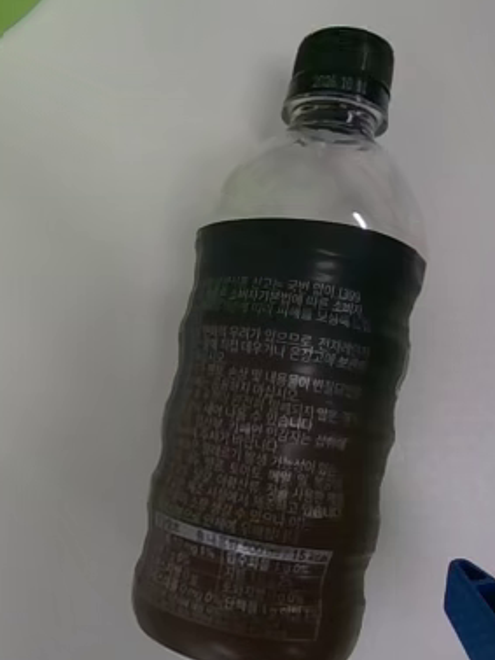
Quick one: depth of the spot at pixel (301,445) in cm? Leave out the unit.

17.8

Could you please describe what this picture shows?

A clear plastic bottle with a black cap and a dark label printed with Korean text lies on a plain pale surface, with a blue object partly visible at the lower right and a bit of green at the upper left.

Of the two, the spot at pixel (114,217) and the bottle at (278,443), which is closest to the camera?

bottle at (278,443)

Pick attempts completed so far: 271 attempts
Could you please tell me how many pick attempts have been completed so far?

271 attempts

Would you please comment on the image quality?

The image is rather dim and soft, so the small print is hard to read.

Estimate the distance from the camera to the spot at pixel (343,144). Measure in cm. Leave out the unit.

20.9

